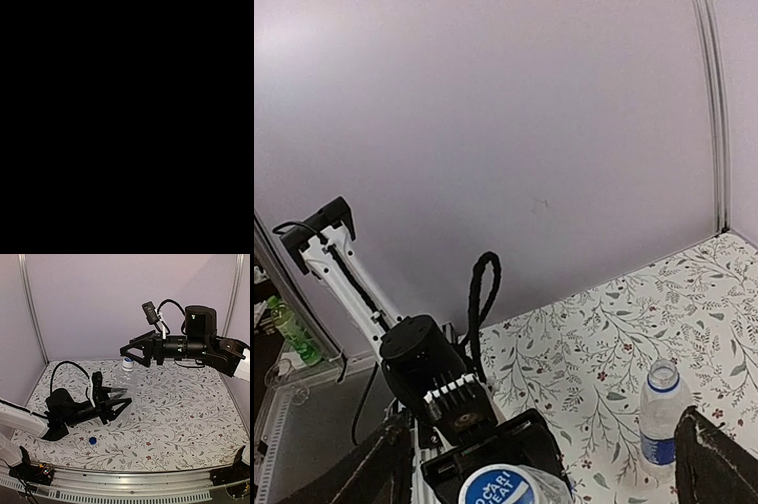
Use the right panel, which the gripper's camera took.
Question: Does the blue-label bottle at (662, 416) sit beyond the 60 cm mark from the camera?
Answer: No.

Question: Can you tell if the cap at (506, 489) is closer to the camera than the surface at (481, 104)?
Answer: Yes.

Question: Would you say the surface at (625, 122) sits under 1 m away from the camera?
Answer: Yes.

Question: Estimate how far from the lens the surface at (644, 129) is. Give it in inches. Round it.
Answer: 27

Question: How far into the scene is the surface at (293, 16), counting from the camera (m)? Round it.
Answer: 0.46

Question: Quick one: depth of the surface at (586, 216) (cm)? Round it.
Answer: 75

